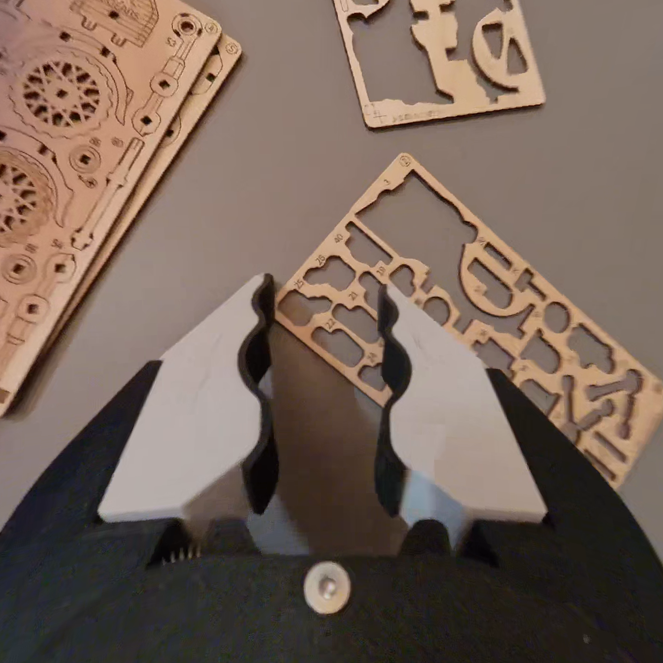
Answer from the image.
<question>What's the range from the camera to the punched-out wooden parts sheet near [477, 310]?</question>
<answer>169 millimetres, roughly.</answer>
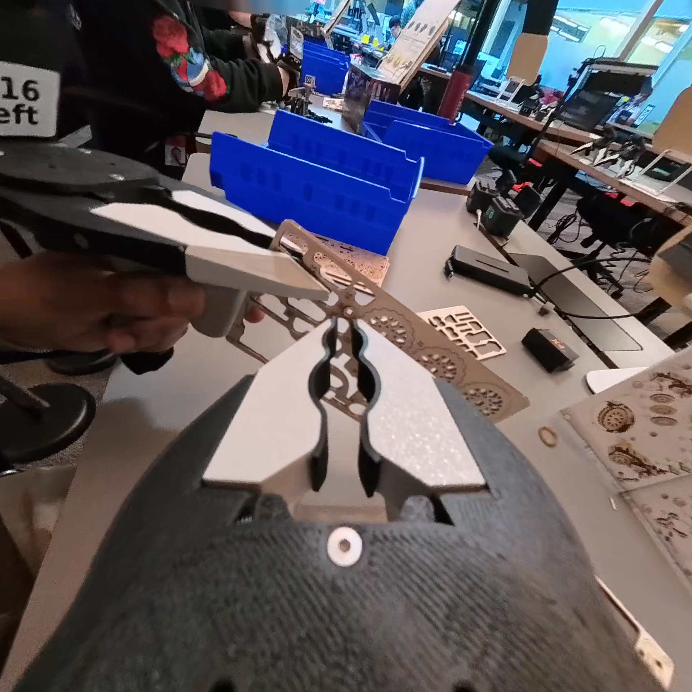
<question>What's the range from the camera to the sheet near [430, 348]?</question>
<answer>152 millimetres, roughly.</answer>
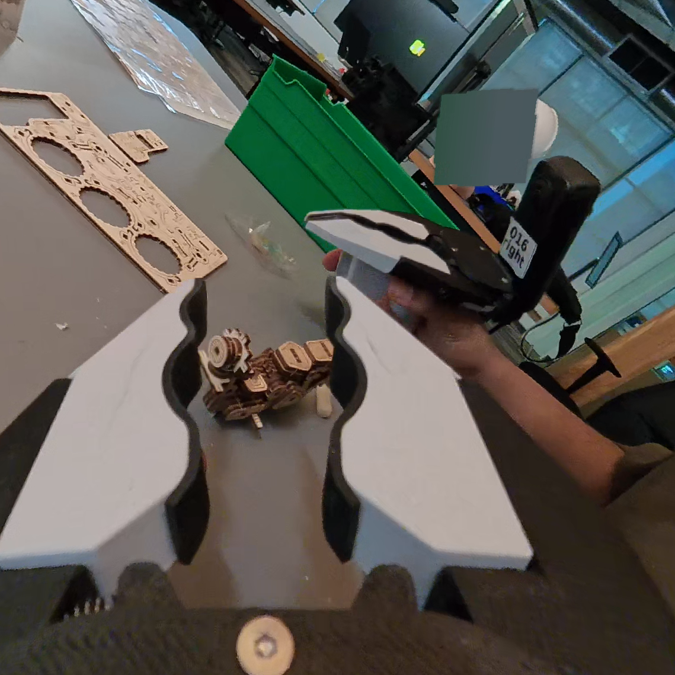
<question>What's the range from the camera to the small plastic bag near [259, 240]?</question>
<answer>407 millimetres, roughly.</answer>
